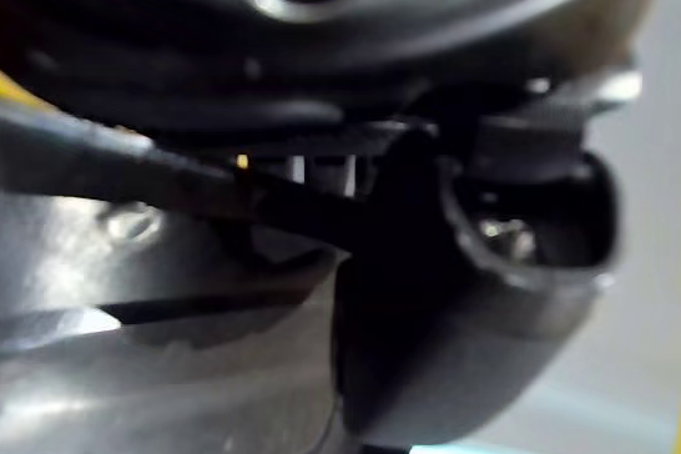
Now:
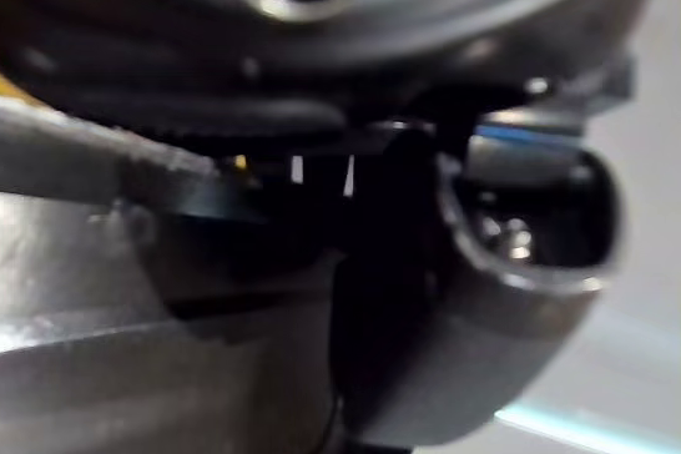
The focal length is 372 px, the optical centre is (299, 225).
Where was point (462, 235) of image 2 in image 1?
on the gripper
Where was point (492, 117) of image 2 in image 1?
moved
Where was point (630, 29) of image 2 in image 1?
on the gripper
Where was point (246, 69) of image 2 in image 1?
on the gripper
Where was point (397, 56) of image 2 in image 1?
on the gripper
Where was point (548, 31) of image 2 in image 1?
on the gripper
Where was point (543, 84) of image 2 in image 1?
on the gripper
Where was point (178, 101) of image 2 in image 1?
on the gripper
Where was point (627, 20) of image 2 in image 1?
on the gripper
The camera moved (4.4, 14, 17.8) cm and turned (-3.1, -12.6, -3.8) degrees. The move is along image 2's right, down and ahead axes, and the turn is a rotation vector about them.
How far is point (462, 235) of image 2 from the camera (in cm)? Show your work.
Same point in image 1: it moves with the camera, so can't triangulate
Depth ~ 4.8 cm
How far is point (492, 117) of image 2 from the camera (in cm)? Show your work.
Same point in image 1: it moved, so can't triangulate
Depth ~ 5.1 cm
